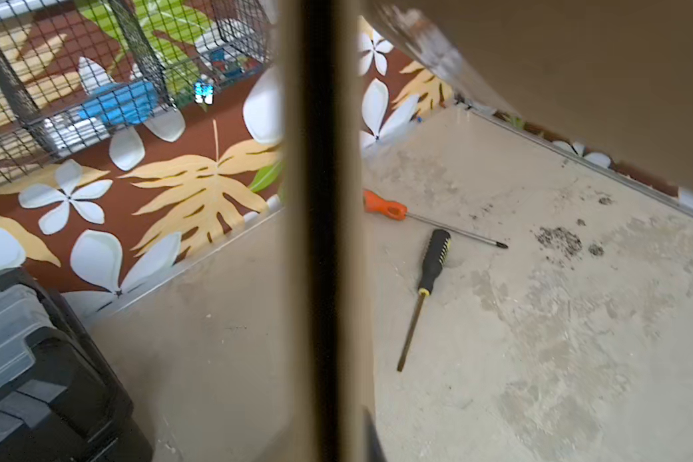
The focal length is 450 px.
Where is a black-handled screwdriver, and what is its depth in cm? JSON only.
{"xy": [438, 247], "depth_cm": 59.6}
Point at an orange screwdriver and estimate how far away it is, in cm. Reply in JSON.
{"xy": [380, 206], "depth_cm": 67.7}
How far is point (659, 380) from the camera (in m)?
0.460
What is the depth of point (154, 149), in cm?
60.8
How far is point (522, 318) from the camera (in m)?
0.532
